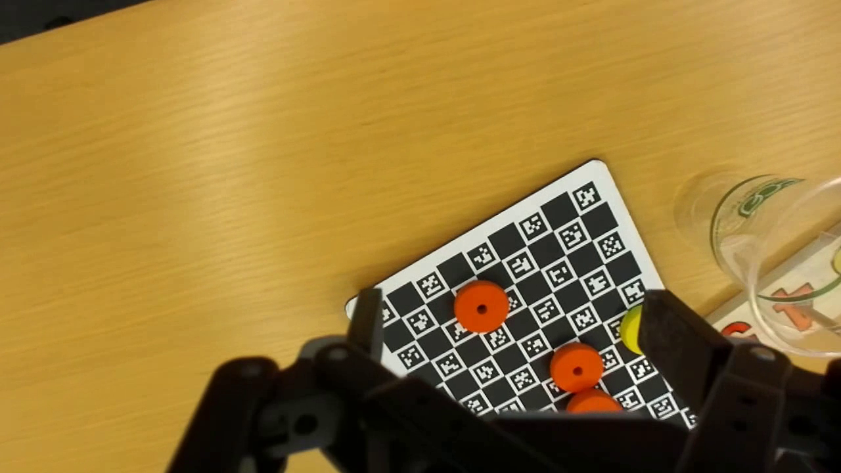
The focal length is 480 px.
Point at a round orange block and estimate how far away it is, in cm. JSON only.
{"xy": [480, 307], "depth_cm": 33.5}
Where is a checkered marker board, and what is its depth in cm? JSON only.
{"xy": [556, 248], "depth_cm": 32.8}
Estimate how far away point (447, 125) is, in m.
0.314
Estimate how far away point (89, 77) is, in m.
0.310
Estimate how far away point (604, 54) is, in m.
0.299
